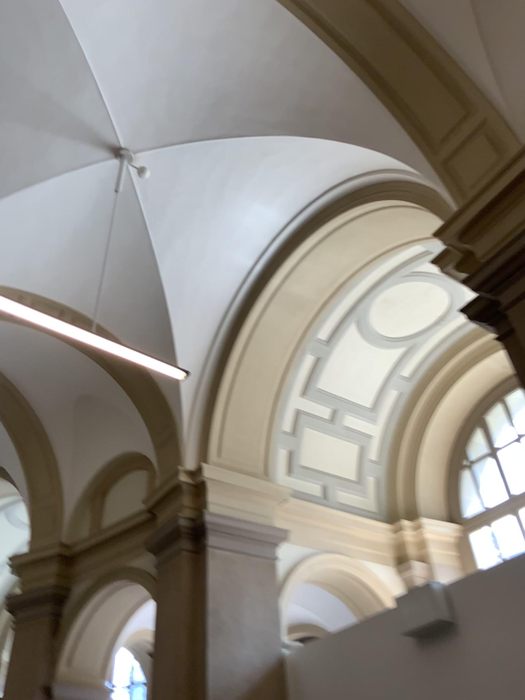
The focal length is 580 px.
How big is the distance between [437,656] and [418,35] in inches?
172

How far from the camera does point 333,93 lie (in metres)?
4.59

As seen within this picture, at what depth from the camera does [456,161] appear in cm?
398

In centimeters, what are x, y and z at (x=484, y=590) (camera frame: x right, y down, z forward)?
(152, 167, 401)

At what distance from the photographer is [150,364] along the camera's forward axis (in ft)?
13.6

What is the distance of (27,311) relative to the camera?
12.4 ft

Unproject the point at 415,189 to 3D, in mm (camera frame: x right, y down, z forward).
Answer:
(1174, -1232, 4480)

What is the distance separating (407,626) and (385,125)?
147 inches

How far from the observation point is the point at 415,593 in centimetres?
443

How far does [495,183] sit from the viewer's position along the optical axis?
140 inches

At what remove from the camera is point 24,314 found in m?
3.76

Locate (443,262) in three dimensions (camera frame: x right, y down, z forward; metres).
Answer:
(1.19, -0.57, 3.86)

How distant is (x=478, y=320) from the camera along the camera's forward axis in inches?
145

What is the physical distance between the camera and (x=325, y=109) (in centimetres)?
468
